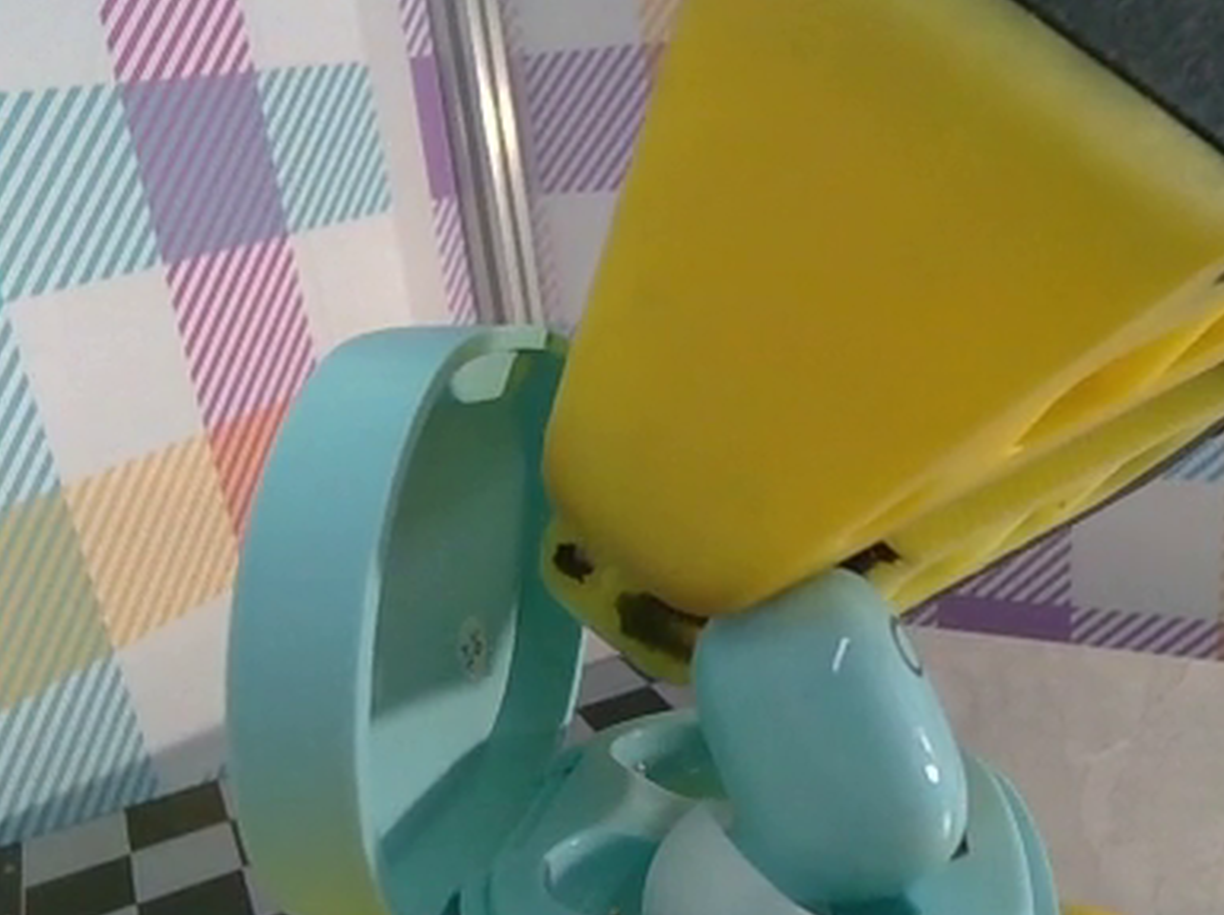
If sunlight bounced off a mirror at the light blue earbud at (840, 764) and landed on the lid, which way in the frame would the reflected light travel, left or right?
Left.
If you stood behind the camera looking the way it points, which hand would be on the side of the lid: right or left?
Left.
To keep a napkin apart from the light blue earbud at (840, 764), which side of the photo, right or left, should it be placed on?
Left.
